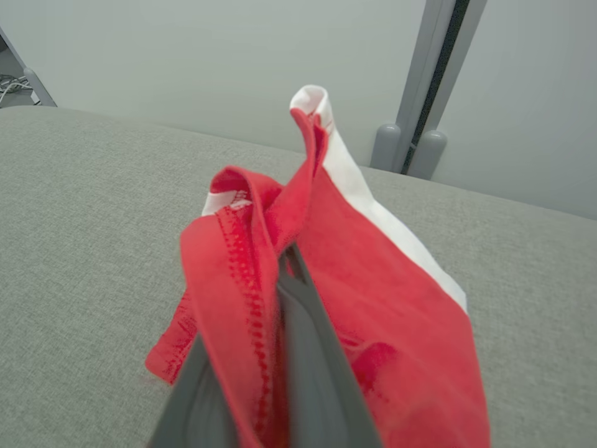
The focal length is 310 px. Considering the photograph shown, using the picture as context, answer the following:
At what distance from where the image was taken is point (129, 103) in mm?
730

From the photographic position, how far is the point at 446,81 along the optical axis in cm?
45.2

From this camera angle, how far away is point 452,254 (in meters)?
0.223

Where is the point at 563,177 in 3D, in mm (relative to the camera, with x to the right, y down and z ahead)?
(408, -72, 493)

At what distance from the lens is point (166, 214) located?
9.66 inches

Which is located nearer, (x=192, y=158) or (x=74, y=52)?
(x=192, y=158)

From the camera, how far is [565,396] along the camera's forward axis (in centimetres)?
16.3

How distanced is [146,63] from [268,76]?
290mm

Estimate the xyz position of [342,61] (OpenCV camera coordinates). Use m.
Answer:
(0.069, -0.253, 0.474)

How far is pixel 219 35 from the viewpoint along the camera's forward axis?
0.511m

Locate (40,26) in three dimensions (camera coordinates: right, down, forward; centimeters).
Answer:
(-60.9, -46.9, 64.0)

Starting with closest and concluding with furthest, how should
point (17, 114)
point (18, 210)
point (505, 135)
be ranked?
point (18, 210), point (17, 114), point (505, 135)

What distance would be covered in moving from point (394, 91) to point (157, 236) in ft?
1.380

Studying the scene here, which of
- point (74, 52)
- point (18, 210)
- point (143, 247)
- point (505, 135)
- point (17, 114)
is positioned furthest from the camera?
point (74, 52)

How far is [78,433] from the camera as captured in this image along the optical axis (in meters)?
0.143

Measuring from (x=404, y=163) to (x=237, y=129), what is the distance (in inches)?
13.75

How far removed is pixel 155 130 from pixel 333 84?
0.302 meters

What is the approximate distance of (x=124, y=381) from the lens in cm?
16.0

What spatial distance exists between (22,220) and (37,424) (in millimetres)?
176

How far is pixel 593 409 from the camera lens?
160 millimetres

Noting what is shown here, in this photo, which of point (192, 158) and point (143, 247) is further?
point (192, 158)

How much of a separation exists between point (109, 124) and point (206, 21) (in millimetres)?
277

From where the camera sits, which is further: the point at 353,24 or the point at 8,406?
the point at 353,24
